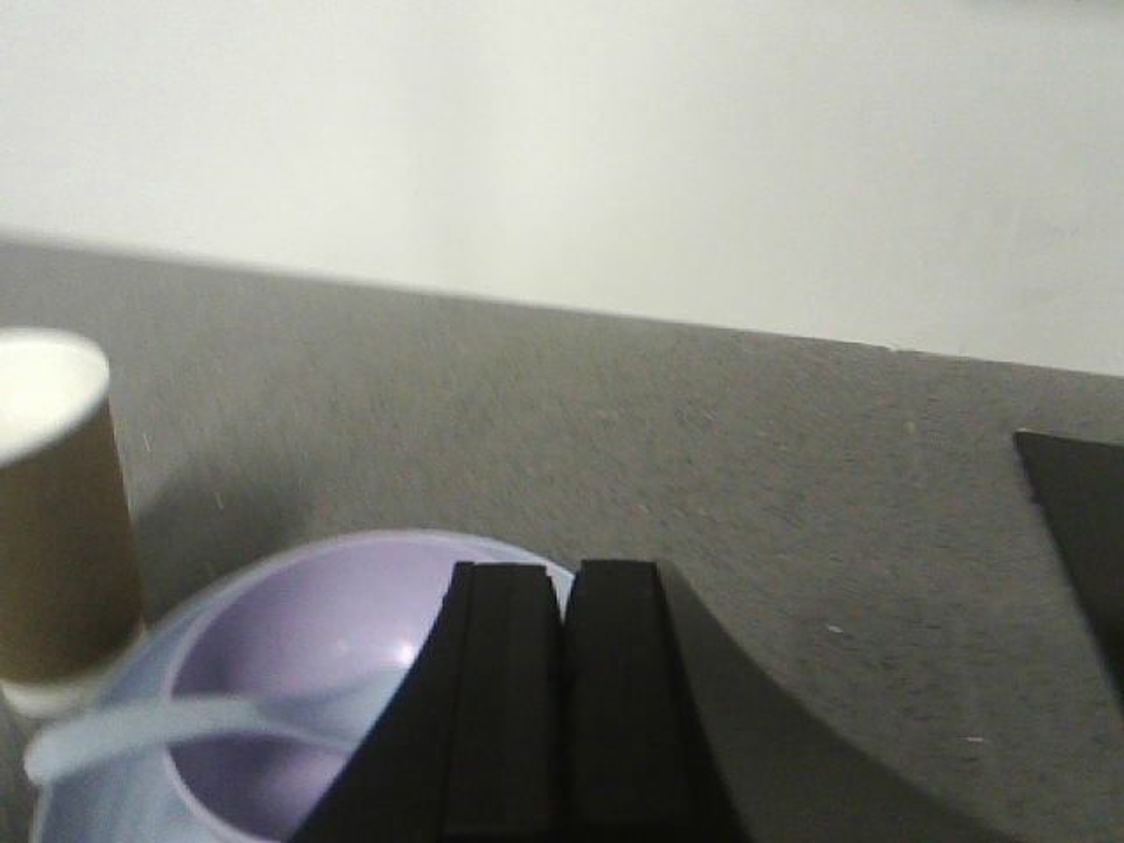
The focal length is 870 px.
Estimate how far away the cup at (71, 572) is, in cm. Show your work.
Physical size ≈ 15.4 cm
Opposite edges: (71, 334), (71, 708)
Size in pixels = 708 − 334 = 374 px
Depth = focal length × physical size ÷ size in pixels = 870 × 15.4 ÷ 374 = 35.8 cm
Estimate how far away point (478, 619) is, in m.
0.099
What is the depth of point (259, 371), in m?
0.586
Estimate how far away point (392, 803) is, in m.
0.070
